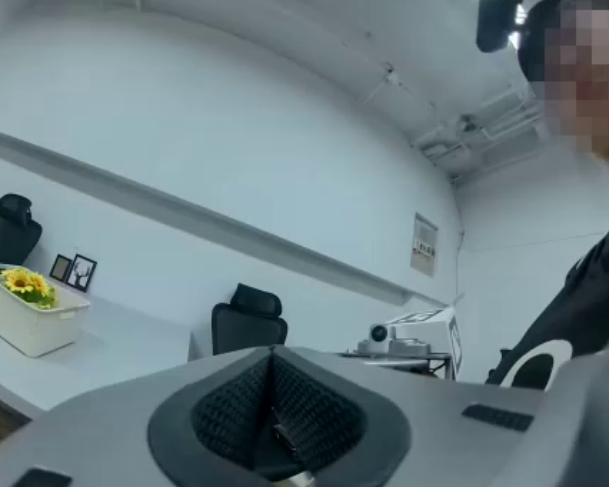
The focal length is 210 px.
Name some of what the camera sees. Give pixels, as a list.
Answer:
- flowers (27, 286)

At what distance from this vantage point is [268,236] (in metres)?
1.304

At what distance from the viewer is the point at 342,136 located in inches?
64.70

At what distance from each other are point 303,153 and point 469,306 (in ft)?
6.618

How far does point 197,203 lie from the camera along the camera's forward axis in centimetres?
108.8

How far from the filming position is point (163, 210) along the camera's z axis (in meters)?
1.120

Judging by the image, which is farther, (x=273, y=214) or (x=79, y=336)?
(x=273, y=214)

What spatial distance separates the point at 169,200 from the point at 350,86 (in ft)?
5.891

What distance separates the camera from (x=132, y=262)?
100.5cm

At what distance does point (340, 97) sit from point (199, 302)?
1.983 meters

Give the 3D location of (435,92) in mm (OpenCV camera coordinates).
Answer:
(1163, -1285, 1538)

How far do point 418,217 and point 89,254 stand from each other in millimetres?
2546

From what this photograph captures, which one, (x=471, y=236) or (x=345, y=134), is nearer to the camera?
(x=345, y=134)

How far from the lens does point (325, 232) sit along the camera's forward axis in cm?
143.5

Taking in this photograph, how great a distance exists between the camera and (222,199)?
3.784 ft

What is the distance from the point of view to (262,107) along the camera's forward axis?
4.437 ft

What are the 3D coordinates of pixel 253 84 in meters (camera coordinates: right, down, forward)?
(-0.337, -1.170, 1.348)
